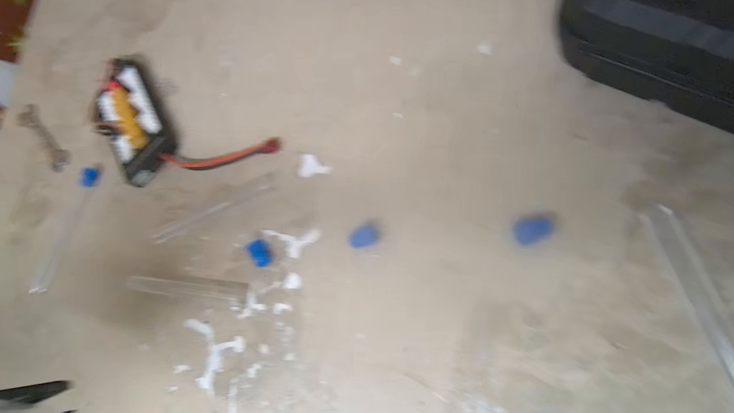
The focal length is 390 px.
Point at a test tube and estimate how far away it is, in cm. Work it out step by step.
Position in the image: (89, 176)
Edge pixels: (38, 293), (94, 166)
Size in the image = sqrt((94 - 38)^2 + (293 - 166)^2) = 139 px
True size ≈ 16.4 cm
Distance = focal length * true size / size in the image = 390 * 16.4 / 139 = 46.0 cm
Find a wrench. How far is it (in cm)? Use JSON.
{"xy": [57, 156], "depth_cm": 51.6}
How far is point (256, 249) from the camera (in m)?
0.346
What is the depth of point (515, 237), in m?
0.271
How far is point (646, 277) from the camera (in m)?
0.237
